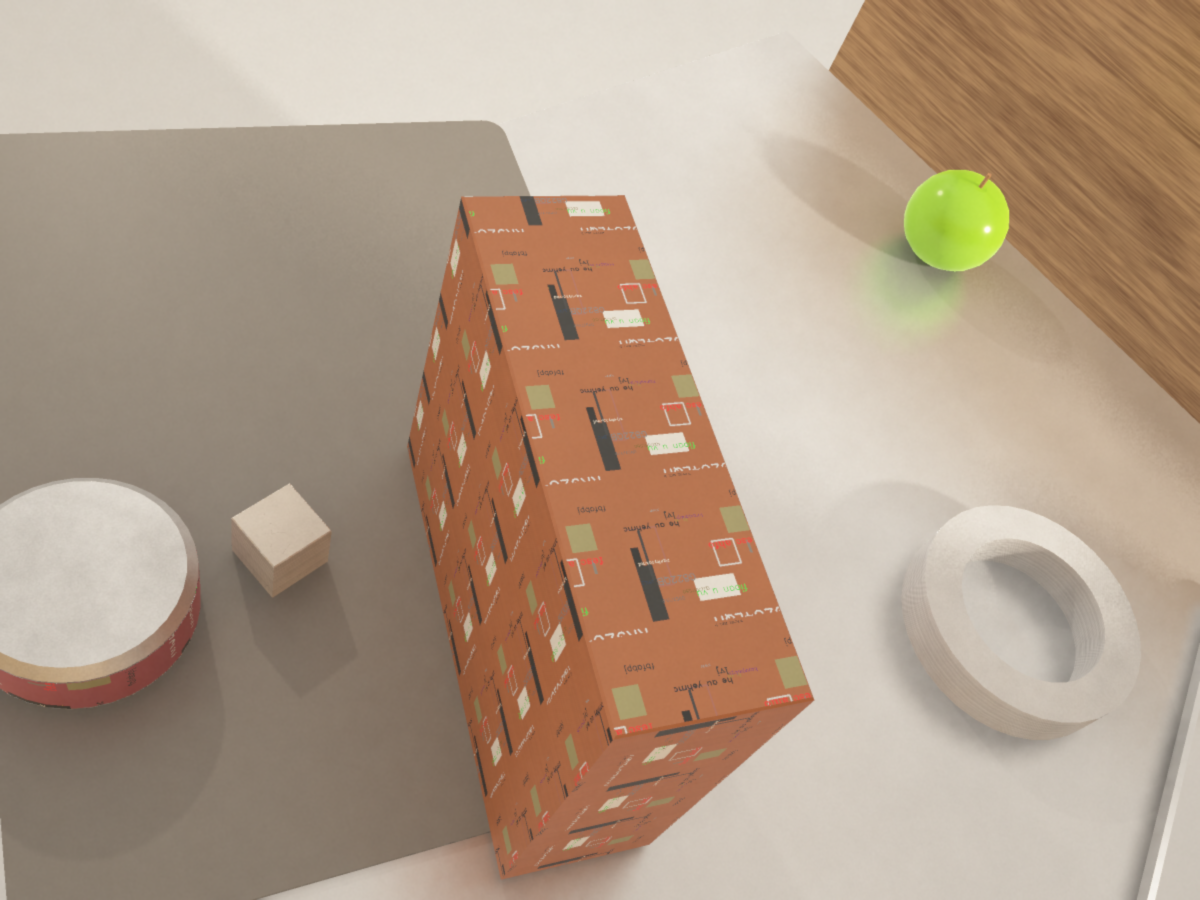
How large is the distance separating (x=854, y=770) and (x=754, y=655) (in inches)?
8.01

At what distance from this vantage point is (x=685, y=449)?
0.355m

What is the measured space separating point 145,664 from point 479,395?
161 millimetres

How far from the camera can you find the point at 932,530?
58.0cm

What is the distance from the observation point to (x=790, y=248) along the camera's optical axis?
2.200 feet

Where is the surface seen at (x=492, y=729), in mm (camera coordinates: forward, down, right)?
(418, 105, -40)

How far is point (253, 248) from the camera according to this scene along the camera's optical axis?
22.16 inches

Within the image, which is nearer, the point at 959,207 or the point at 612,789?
the point at 612,789

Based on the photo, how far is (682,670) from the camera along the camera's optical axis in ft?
1.025

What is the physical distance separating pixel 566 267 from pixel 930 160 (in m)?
0.582

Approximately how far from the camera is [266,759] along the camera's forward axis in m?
0.430

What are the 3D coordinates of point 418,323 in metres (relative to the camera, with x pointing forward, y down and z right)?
(0.564, -0.064, -0.092)

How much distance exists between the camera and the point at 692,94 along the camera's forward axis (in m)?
0.728

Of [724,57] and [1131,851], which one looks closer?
[1131,851]

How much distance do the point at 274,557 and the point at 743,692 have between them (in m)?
0.216

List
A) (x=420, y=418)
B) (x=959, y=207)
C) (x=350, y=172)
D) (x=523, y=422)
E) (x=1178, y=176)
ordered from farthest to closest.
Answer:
(x=1178, y=176) → (x=959, y=207) → (x=350, y=172) → (x=420, y=418) → (x=523, y=422)

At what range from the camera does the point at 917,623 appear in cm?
53.3
